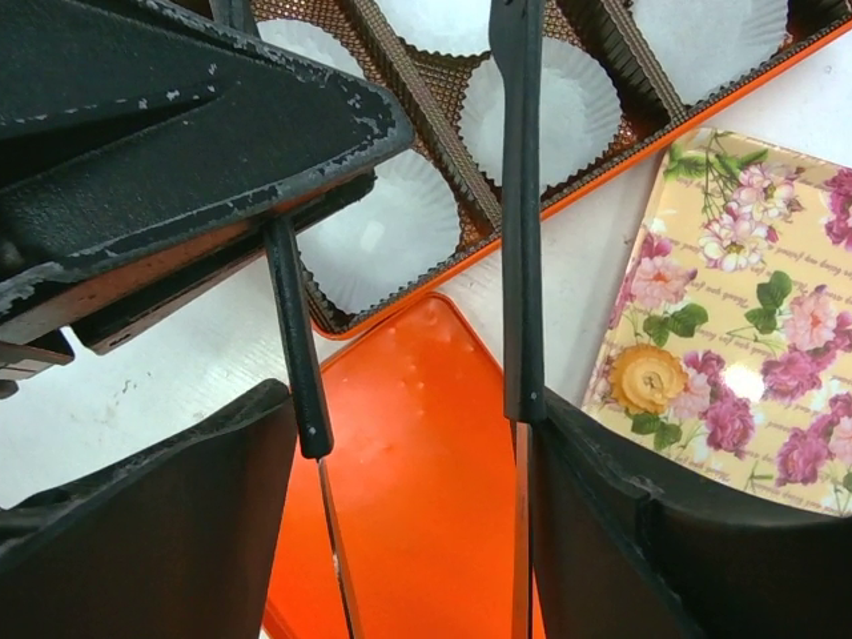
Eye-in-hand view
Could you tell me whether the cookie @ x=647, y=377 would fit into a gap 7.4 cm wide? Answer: Yes
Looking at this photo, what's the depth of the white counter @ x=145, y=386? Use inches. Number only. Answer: 13.7
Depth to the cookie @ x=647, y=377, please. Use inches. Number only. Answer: 13.1
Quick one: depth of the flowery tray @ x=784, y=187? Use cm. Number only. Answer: 33.0
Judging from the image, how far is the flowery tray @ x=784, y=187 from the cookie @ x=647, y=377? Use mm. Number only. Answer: 135
